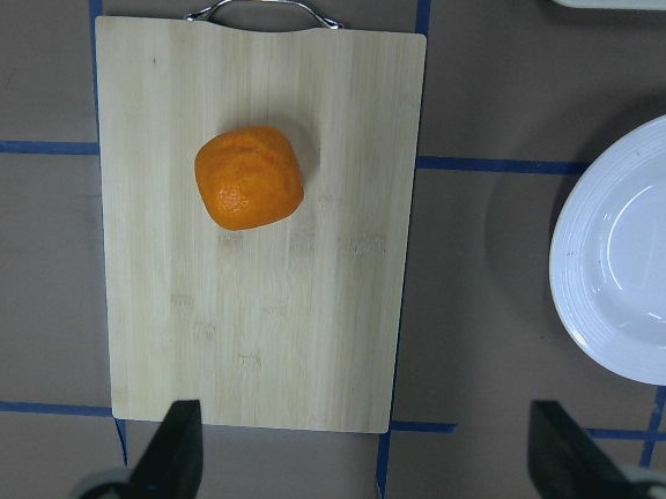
- Assume the gripper stays where it is. Does the orange located at (245, 169) need to move right to align with it? (Y/N)
- Y
- Down or up: in the picture, where is the orange located at (245, 169) compared with the white round plate located at (619, 247)?
- up
- Looking at this image, would you say the white round plate located at (619, 247) sits to the right of the gripper? (Y/N)
- Y
